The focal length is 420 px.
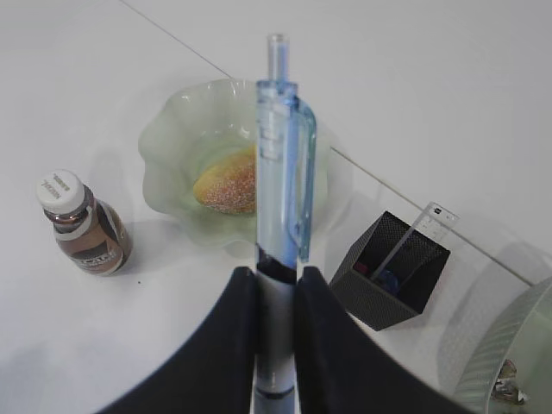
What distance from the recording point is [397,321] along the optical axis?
413 mm

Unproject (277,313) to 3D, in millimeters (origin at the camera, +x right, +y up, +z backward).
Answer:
(0, -32, -111)

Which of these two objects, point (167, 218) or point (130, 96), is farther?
point (130, 96)

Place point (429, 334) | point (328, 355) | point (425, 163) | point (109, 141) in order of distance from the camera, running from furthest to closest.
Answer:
point (425, 163) > point (109, 141) > point (429, 334) > point (328, 355)

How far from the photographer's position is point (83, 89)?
1.829 feet

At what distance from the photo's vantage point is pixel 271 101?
103mm

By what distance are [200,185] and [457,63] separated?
1.497 feet

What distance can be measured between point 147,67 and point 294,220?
1.766 ft

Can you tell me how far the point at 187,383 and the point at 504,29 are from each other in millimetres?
807

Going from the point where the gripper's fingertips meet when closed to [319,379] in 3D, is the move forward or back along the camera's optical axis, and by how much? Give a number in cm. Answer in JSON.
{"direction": "back", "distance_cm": 4.9}

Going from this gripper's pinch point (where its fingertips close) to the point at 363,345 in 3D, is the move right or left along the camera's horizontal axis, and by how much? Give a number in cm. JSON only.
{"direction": "right", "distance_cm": 1.7}

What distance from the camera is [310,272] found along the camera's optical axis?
4.39 inches

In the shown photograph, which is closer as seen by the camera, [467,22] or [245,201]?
[245,201]

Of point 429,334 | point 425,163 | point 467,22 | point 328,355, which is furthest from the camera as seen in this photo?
point 467,22

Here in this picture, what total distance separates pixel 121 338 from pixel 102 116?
10.85 inches

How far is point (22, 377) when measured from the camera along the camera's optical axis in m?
0.408

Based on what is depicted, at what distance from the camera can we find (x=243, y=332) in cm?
8.4

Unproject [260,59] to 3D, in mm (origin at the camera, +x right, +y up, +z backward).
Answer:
(-24, 189, -615)

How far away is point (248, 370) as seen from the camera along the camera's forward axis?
91 millimetres

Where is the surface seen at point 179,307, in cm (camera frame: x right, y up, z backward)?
(-10.4, -12.5, -45.3)

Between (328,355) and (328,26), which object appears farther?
(328,26)

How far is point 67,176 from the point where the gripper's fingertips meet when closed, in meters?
0.263

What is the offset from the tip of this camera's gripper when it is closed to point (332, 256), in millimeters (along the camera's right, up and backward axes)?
(66, -53, -378)

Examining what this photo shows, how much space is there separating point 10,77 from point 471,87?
0.645 metres

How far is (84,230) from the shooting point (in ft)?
1.171

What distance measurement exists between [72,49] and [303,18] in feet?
1.110

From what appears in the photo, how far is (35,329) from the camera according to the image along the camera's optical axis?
428 millimetres
